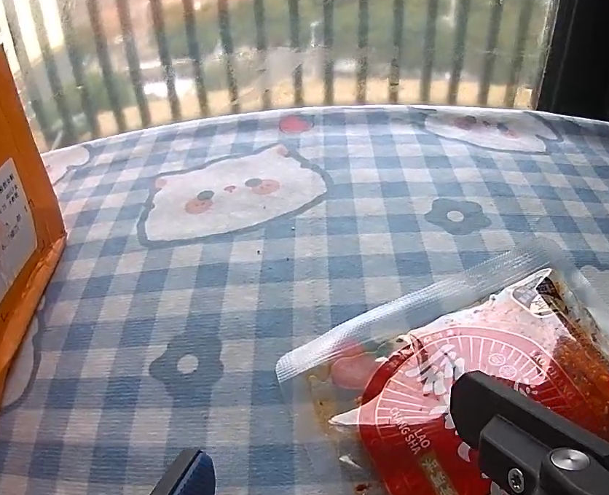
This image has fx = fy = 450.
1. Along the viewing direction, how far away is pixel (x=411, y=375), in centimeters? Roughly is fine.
14 centimeters
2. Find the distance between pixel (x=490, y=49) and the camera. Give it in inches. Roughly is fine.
19 inches
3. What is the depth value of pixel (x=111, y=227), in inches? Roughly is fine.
9 inches
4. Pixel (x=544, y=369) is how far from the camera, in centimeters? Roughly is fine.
12 centimeters
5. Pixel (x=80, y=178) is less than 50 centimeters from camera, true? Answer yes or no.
yes
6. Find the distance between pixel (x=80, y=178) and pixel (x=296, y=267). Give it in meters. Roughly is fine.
0.19 meters
